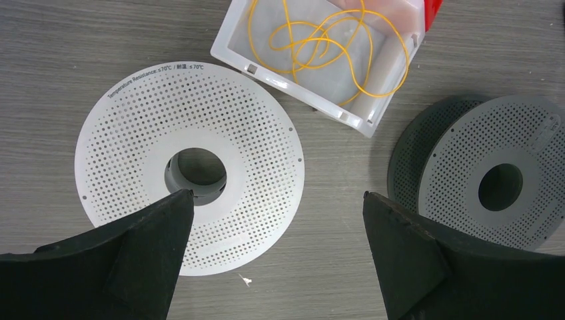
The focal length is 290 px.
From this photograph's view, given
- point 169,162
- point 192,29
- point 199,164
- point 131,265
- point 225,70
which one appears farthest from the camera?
point 199,164

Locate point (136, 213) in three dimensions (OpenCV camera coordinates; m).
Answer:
(-0.055, 0.019, 0.108)

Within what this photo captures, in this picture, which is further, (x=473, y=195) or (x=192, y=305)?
(x=192, y=305)

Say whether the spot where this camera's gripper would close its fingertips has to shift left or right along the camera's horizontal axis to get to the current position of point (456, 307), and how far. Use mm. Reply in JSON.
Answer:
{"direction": "right", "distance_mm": 45}

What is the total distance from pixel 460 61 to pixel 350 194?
0.205m

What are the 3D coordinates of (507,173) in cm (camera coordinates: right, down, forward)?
(25.3, 1.3, 32.0)

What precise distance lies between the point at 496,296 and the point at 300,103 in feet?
0.927

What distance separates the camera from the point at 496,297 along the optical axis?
5.8 cm

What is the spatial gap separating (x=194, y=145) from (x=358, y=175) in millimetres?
202

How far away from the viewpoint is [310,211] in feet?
1.169

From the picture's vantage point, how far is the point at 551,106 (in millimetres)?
296

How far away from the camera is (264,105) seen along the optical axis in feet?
0.827

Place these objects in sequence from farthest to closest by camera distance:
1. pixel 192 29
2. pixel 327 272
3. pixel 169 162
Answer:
pixel 327 272
pixel 192 29
pixel 169 162

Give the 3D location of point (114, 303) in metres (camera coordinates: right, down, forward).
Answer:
(-0.047, 0.039, 0.079)

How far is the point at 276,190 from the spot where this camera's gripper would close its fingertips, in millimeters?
123

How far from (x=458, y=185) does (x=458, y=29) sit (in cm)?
18.2

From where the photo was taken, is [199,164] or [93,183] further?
[199,164]

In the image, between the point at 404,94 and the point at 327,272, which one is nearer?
the point at 404,94

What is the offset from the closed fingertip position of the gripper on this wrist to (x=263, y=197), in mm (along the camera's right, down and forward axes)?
(-15, 15, 123)

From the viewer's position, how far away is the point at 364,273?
15.35 inches

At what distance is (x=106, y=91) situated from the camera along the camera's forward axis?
291 mm

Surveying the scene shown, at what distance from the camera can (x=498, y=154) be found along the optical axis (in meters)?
0.300

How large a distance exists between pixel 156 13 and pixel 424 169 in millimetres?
309

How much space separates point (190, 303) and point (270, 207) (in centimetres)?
19.1

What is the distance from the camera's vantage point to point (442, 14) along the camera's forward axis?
32.3 cm

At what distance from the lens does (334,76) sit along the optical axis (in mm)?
321

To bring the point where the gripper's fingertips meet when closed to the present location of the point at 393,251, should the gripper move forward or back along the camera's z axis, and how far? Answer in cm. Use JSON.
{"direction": "back", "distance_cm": 4.1}
